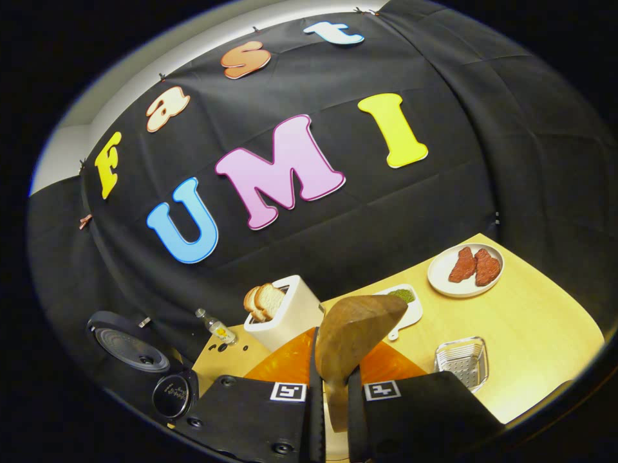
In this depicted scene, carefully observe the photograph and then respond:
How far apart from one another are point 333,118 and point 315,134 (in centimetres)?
9.2

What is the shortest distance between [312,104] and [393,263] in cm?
70.1

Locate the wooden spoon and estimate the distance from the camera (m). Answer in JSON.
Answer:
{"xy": [351, 334], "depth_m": 0.070}

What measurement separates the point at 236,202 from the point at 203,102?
51.6 cm

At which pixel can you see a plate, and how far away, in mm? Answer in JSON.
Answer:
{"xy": [465, 269], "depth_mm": 395}

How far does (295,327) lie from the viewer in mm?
422

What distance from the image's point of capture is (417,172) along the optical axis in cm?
60.8

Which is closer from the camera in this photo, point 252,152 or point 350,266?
point 252,152

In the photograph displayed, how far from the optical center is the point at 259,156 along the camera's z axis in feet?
2.05

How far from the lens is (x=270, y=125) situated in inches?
23.46

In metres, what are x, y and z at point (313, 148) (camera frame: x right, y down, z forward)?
(0.007, -0.299, 0.605)

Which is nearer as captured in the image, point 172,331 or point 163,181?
point 163,181

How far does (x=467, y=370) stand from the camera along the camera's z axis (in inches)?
6.04

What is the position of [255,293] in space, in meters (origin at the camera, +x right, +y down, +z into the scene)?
(-0.131, 0.165, 0.459)

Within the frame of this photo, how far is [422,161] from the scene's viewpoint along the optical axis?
59.5 cm

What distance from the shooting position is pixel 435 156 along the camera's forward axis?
1.922 feet

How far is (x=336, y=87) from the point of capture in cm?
54.6

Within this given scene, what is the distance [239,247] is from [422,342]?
65.2 centimetres

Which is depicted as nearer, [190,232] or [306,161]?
[306,161]
